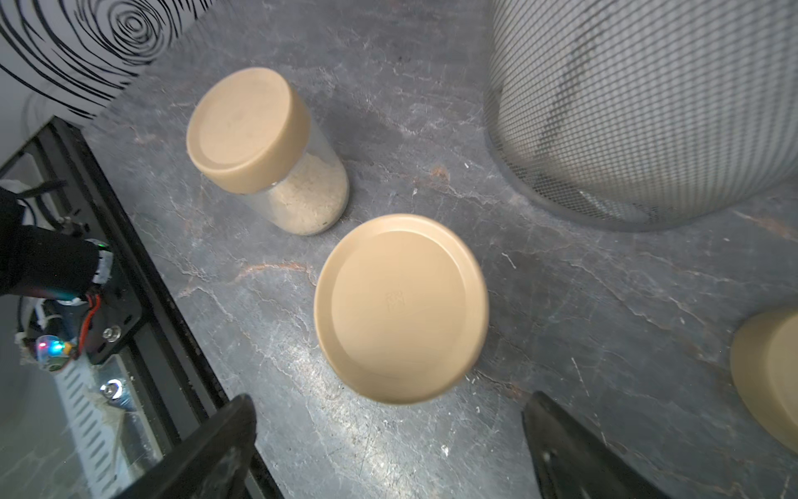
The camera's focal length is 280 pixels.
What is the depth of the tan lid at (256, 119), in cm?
17.5
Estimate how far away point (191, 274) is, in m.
0.297
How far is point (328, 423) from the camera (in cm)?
22.5
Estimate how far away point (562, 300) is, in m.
0.212
